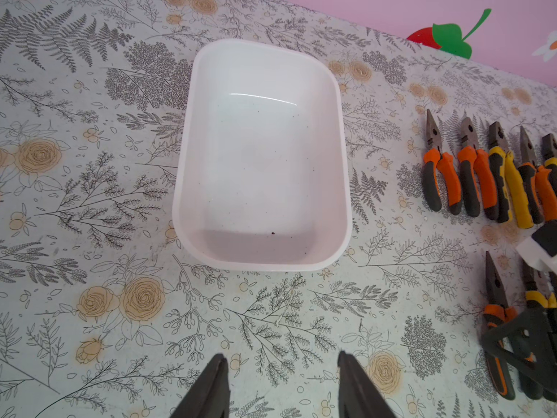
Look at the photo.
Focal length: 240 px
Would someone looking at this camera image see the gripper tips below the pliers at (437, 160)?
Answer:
Yes.
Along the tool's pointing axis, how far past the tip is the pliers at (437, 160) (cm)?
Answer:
27.4 cm.
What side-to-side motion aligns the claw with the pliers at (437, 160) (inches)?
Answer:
Right 8.0 in.
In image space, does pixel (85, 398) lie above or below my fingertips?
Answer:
Below.
